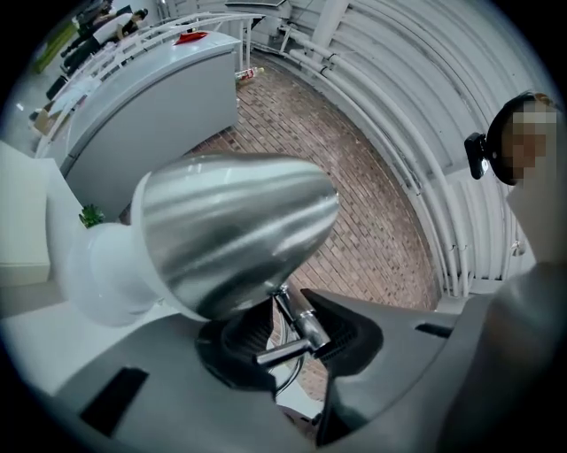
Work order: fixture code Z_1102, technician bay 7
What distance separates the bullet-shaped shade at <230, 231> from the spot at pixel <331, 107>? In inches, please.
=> Approx. 68.5 inches.
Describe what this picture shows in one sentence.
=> A fisheye view from a gripper shows a brushed-metal, bullet-shaped object with a white base held near the jaws, above a brick-patterned floor in a room with white walls and pipes.
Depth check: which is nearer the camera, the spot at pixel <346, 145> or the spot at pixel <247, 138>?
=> The spot at pixel <247, 138>.
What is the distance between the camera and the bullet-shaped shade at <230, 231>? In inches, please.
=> Approx. 2.1 inches.
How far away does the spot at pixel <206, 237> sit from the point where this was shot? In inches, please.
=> Approx. 2.0 inches.
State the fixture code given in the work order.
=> Z_1102
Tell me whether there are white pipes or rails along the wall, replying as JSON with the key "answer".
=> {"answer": "yes"}
